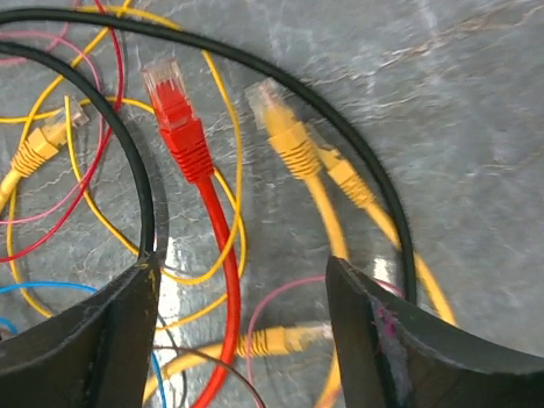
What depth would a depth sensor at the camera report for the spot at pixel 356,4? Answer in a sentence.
The camera sees the spot at pixel 356,4 at a depth of 0.209 m.

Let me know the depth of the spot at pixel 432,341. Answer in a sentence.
From the lens, the spot at pixel 432,341 is about 0.082 m away.

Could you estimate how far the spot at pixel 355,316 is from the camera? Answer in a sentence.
The spot at pixel 355,316 is at a depth of 0.111 m.

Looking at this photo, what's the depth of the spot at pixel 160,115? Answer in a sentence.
The depth of the spot at pixel 160,115 is 0.152 m.

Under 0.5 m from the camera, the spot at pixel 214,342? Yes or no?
Yes.

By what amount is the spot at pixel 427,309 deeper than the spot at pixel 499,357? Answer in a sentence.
The difference in camera distance, the spot at pixel 427,309 minus the spot at pixel 499,357, is 0.129 m.

